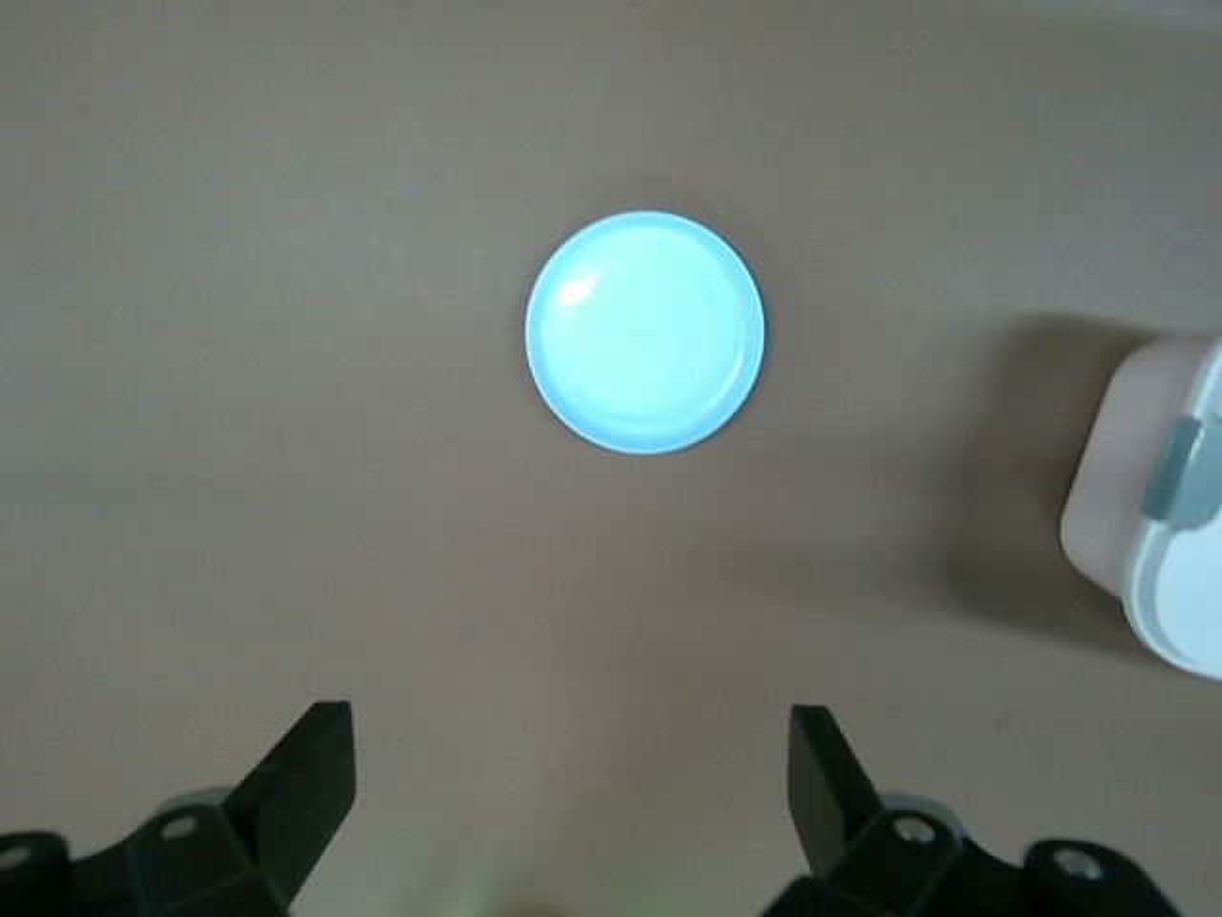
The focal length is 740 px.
the light blue plate at (642, 314) depth: 58.4 cm
true width of the light blue plate at (642, 314): 18.6 cm
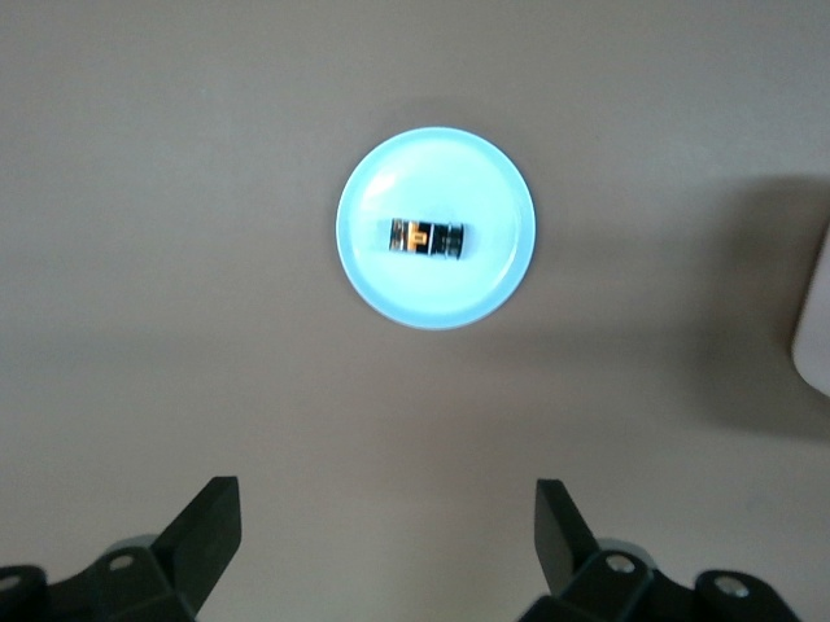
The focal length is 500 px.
the light blue plate at (442, 175) depth: 46.6 cm
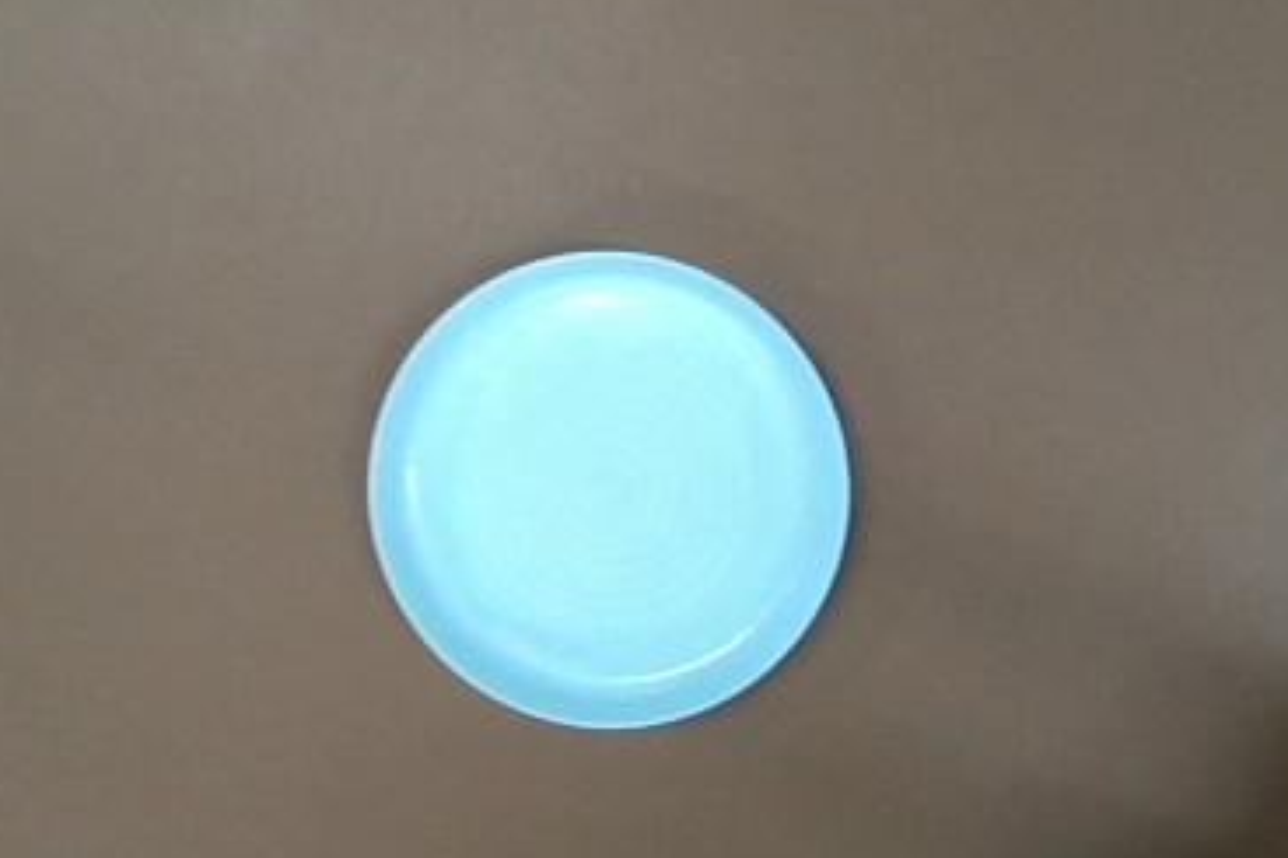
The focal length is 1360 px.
the light blue plate at (610, 457) depth: 53.2 cm
